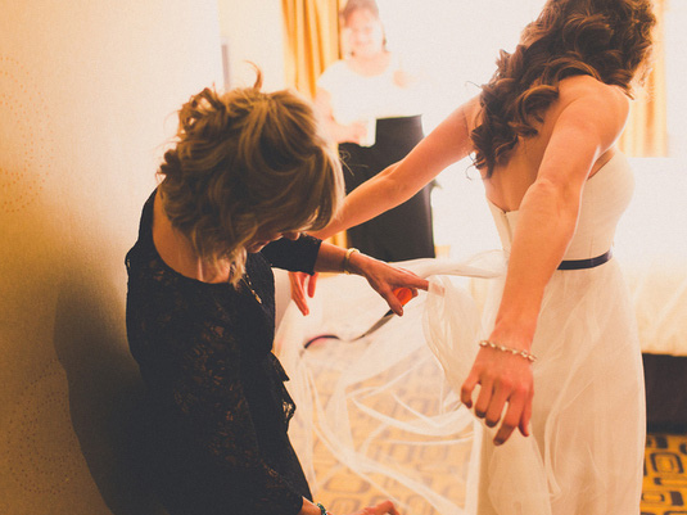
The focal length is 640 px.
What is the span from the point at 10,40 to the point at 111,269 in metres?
0.47

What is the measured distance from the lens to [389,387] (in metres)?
1.78

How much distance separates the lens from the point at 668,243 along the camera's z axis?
8.82 ft

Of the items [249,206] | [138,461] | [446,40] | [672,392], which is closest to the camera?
[249,206]

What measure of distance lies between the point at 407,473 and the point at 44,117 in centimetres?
164

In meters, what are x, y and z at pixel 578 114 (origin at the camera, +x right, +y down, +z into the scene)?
(0.39, -0.24, 1.06)

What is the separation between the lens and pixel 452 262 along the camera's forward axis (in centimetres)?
150

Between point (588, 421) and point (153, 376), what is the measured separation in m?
0.92

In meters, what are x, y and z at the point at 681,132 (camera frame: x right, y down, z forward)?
(2.73, -1.01, 5.10)

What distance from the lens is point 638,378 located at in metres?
1.43

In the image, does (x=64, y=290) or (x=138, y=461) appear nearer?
(x=64, y=290)

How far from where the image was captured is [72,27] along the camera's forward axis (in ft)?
3.49

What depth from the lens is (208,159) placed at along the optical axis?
87 centimetres

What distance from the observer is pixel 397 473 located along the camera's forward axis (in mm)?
2062

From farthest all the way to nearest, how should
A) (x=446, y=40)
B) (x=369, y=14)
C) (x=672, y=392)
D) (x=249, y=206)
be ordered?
(x=446, y=40) > (x=369, y=14) > (x=672, y=392) > (x=249, y=206)

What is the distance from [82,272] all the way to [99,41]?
1.32 ft

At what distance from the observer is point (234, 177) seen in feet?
2.84

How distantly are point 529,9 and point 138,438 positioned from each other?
4.95m

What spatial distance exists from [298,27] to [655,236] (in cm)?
344

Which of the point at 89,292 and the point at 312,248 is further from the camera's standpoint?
the point at 312,248

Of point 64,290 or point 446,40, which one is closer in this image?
point 64,290

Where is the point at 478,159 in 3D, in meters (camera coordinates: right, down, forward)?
(0.29, -0.21, 1.36)

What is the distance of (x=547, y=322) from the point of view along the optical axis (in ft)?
4.56
